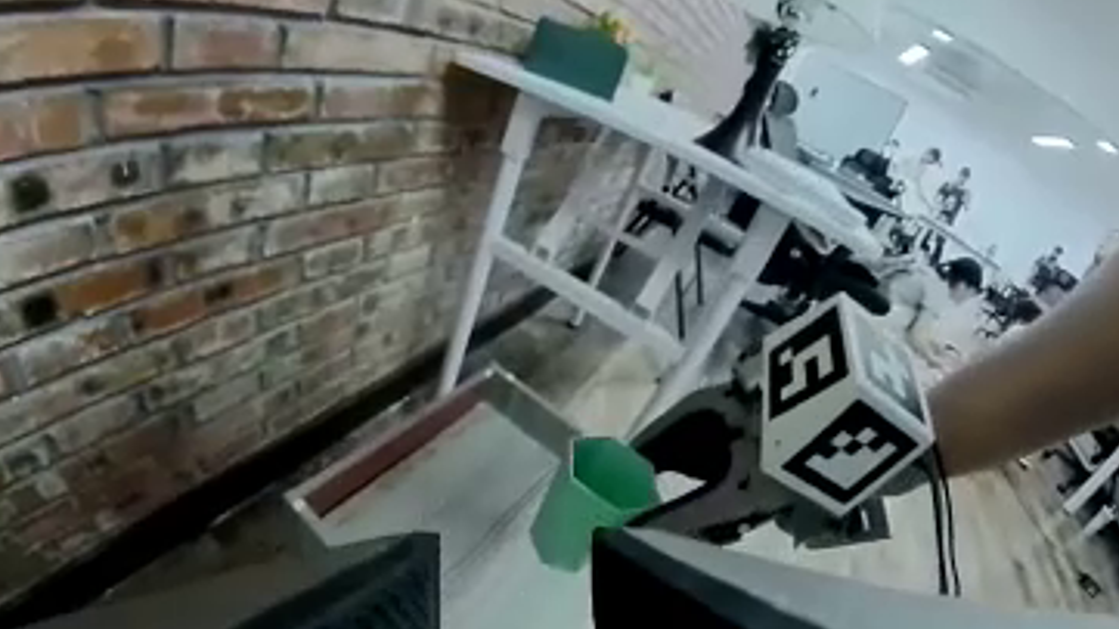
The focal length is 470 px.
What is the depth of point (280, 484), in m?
0.79
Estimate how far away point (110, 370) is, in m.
0.42
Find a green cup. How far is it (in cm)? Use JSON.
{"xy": [590, 503], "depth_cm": 28.1}
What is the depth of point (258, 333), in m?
0.60
